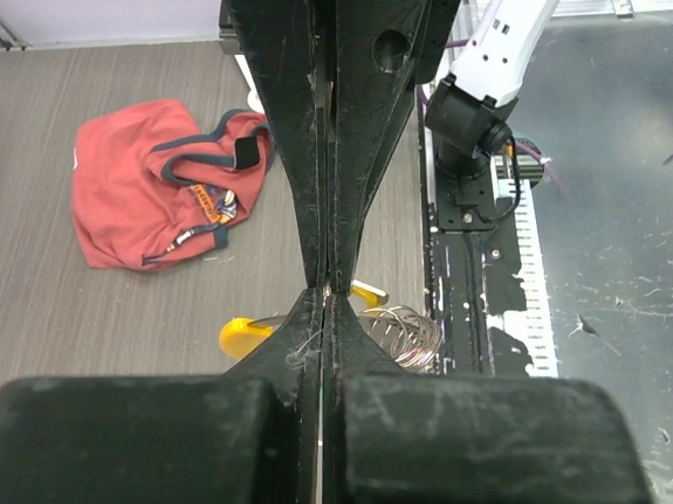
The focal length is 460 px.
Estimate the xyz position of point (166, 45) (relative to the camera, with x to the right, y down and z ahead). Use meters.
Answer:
(-0.275, -0.335, 0.727)

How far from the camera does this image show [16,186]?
647 mm

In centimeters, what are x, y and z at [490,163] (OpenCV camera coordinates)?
(19.6, -11.3, 58.3)

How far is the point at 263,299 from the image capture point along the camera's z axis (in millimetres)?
552

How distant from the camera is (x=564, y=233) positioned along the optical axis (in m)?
0.55

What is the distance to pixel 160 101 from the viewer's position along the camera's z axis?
64.5cm

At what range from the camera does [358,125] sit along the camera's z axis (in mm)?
115

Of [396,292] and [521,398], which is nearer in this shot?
[521,398]

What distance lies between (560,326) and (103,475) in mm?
551

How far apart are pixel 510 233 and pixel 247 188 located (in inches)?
13.02

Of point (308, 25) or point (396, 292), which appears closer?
point (308, 25)

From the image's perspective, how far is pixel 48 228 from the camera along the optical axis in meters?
0.62

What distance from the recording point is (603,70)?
0.64 m

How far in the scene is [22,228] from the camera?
61.9 cm

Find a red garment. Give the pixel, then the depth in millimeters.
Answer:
[151,194], 579 millimeters

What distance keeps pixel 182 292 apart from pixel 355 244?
18.56 inches

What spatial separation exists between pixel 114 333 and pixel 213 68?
419 mm

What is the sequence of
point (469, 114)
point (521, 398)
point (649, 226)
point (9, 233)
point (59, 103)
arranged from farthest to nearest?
point (59, 103) > point (9, 233) > point (649, 226) > point (469, 114) > point (521, 398)
